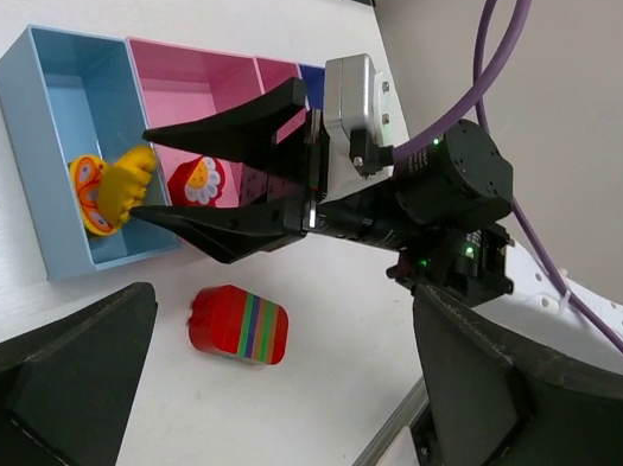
When you look at this photo, can you tell me which of the two, the spot at pixel column 383, row 234 or the spot at pixel column 313, row 27, is positioned farther away from the camera that took it? the spot at pixel column 313, row 27
What's the distance between the spot at pixel column 383, row 234 and the spot at pixel column 237, row 365 (millimeters)? 233 mm
Could you estimate how far the spot at pixel column 172, row 90 is from the camera (millimeters)? 470 mm
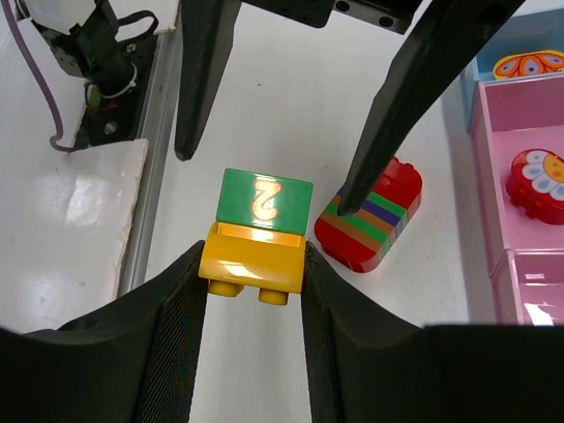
When you look at this photo, can you tell me which of the two, the spot at pixel column 275, row 10 or the spot at pixel column 217, row 163, is positioned farther away from the camera that took it? the spot at pixel column 217, row 163
What's the distance between the spot at pixel column 453, row 1 and the spot at pixel column 275, row 10 (millimeters)? 83 mm
Could you estimate how far the spot at pixel column 379, row 134 is from the camera (millimeters)? 141 mm
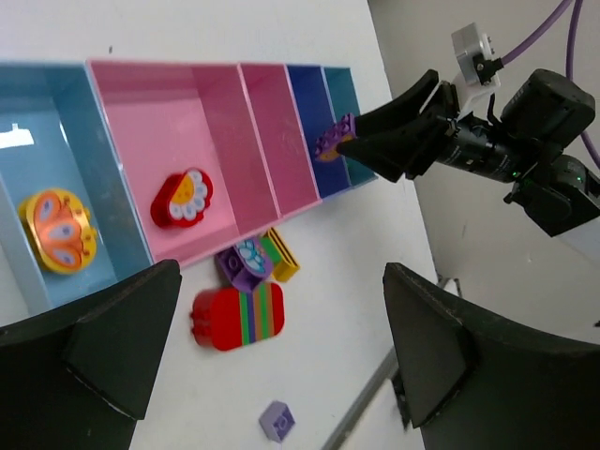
When you look at this photo, can you tell me which of the two, the spot at pixel column 568, row 169 or the spot at pixel column 523, row 252, is positioned farther away from the camera that took it? the spot at pixel column 523, row 252
What's the distance between the spot at pixel column 523, row 252 and the spot at pixel column 454, row 198 (millimeters)? 194 mm
Could you estimate how far the spot at pixel column 62, row 230 is from the camera (millimeters)? 270 mm
